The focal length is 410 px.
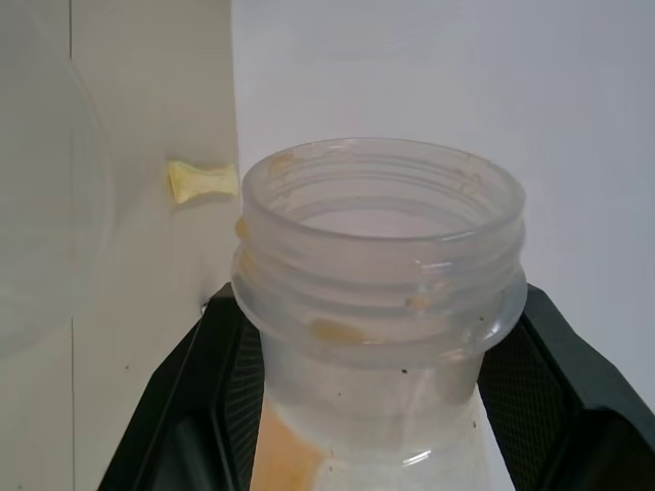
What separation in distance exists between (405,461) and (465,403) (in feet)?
0.058

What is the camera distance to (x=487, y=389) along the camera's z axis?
0.081 metres

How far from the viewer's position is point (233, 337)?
0.067 meters

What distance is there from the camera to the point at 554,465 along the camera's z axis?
0.205ft

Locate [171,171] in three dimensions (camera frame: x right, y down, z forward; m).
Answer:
(-0.168, -0.083, 0.449)

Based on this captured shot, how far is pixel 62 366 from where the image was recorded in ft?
0.889

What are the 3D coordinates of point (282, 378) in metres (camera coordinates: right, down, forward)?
(-0.007, 0.025, 0.077)

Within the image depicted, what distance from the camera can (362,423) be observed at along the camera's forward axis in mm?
79

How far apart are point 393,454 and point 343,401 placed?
19mm

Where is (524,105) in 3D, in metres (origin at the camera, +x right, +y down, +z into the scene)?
(0.240, -0.166, 0.474)

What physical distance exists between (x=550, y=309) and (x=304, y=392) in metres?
0.047

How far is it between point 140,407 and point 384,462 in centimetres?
5.1

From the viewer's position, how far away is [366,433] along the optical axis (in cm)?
8.1

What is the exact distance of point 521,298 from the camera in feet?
0.243

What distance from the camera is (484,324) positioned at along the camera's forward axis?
0.230 feet

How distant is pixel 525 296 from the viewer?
7.3 centimetres
